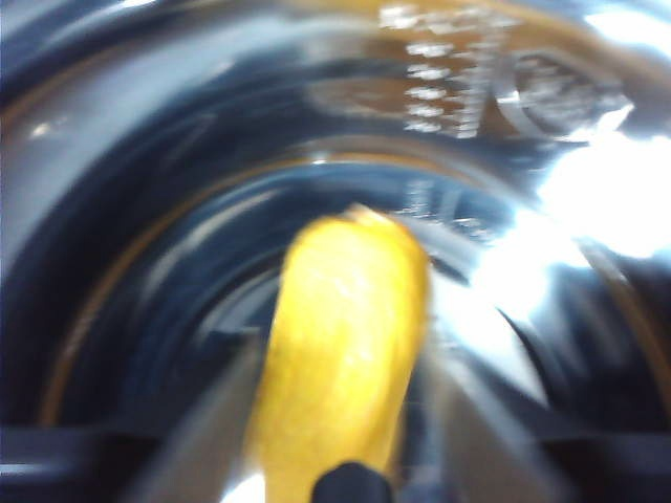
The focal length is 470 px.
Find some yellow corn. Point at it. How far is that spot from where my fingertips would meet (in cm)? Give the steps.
Where the fingertips would meet: at (343, 341), depth: about 13.4 cm
Yellow corn: at (341, 347), depth: about 12.0 cm
Ahead = object depth - fingertip depth = 12.0 - 13.4 = -1.4 cm
Right of the fingertips: about -0.1 cm
Down from the fingertips: about -0.1 cm
Total distance = sqrt(ahead^2 + right^2 + down^2) = sqrt((-1.4)^2 + (-0.1)^2 + (-0.1)^2) = 1.4 cm
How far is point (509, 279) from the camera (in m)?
0.16
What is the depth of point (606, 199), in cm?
12.0
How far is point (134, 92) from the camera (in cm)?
12.0
